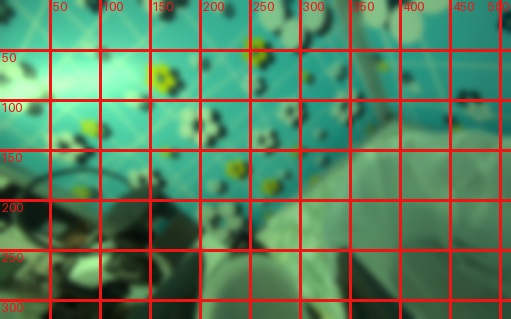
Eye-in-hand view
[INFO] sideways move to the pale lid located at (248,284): 1 centimeter to the left.
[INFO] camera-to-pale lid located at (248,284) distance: 9 centimeters.
